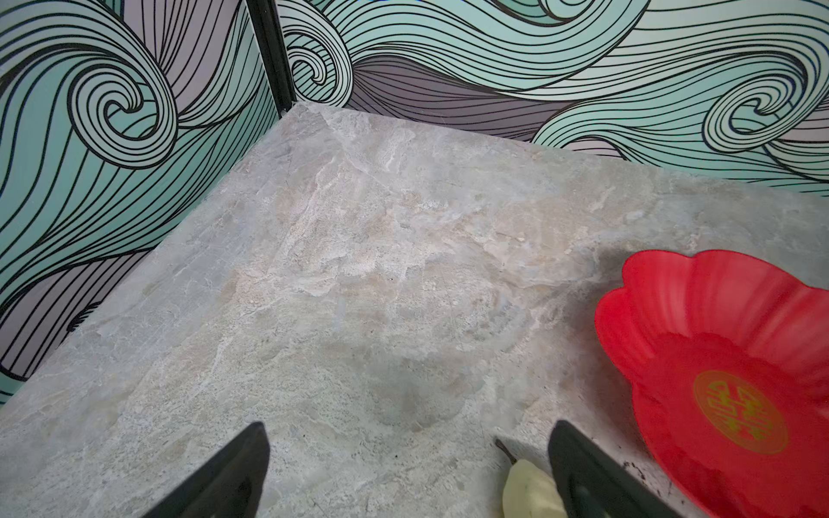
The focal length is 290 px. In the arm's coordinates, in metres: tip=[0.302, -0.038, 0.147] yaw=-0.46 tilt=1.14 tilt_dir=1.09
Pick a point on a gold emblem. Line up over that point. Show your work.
Gold emblem: at (741, 412)
Going straight down, the gripper lands at: (394, 479)
Error right in the picture ≈ 0.287 m
Error up in the picture ≈ 0.042 m
Picture right, in the arm's axes = (cos(yaw), sin(yaw)) = (cos(-0.46), sin(-0.46)) = (0.896, -0.444)
Picture up, in the arm's axes = (-sin(yaw), cos(yaw)) = (0.444, 0.896)
Move = error right · picture right + error up · picture up = 0.287 · (0.896, -0.444) + 0.042 · (0.444, 0.896) = (0.276, -0.090) m
Goal = tip + move = (0.302, -0.038) + (0.276, -0.090) = (0.578, -0.128) m
Length of the move = √(0.276² + (-0.090)²) = 0.290 m
Lined up before moving (within 0.02 m)? 0.290 ≥ 0.02, so no
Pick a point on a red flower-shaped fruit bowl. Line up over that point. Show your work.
Red flower-shaped fruit bowl: at (712, 328)
Going straight down, the gripper lands at: (394, 479)
Error right in the picture ≈ 0.292 m
Error up in the picture ≈ 0.106 m
Picture right, in the arm's axes = (cos(yaw), sin(yaw)) = (cos(-0.46), sin(-0.46)) = (0.896, -0.444)
Picture up, in the arm's axes = (-sin(yaw), cos(yaw)) = (0.444, 0.896)
Move = error right · picture right + error up · picture up = 0.292 · (0.896, -0.444) + 0.106 · (0.444, 0.896) = (0.309, -0.035) m
Goal = tip + move = (0.302, -0.038) + (0.309, -0.035) = (0.611, -0.073) m
Length of the move = √(0.309² + (-0.035)²) = 0.311 m
Lined up before moving (within 0.02 m)? 0.311 ≥ 0.02, so no
